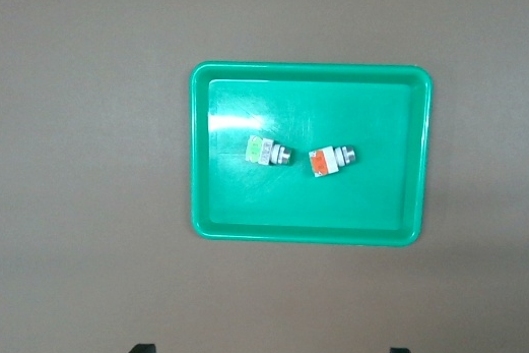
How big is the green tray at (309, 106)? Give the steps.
True span ≈ 33.7 cm
Edges: (192, 150), (425, 156)
Apparent span = √((425 − 192)² + (156 − 150)²) = 233 px
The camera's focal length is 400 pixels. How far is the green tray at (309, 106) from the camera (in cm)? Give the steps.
Depth = focal length × true span ÷ apparent span = 400 × 33.7 ÷ 233 = 57.9 cm
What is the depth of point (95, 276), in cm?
63.2
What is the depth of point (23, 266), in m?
0.633
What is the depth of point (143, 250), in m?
0.622
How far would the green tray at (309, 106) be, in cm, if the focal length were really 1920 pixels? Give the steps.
Depth = focal length × true span ÷ apparent span = 1920 × 33.7 ÷ 233 = 277.7 cm
